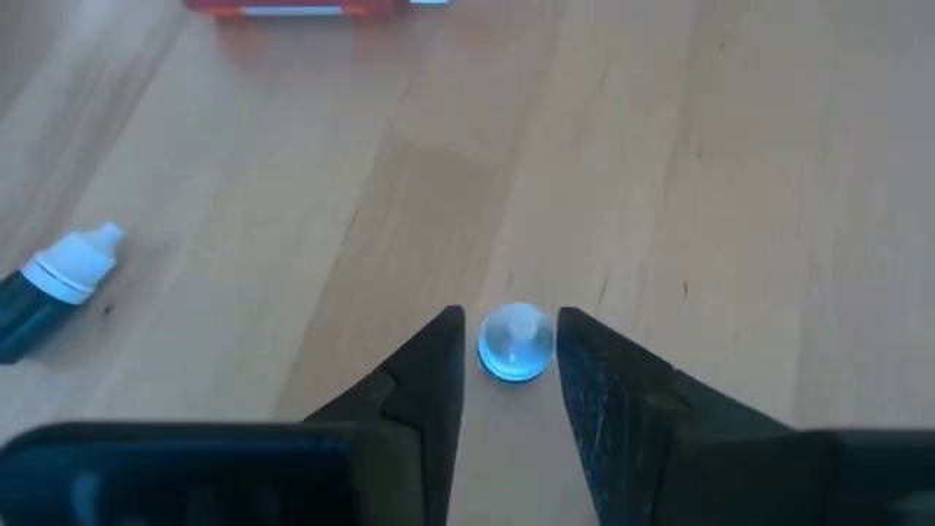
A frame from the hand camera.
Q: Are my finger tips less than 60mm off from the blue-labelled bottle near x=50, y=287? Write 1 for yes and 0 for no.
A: 0
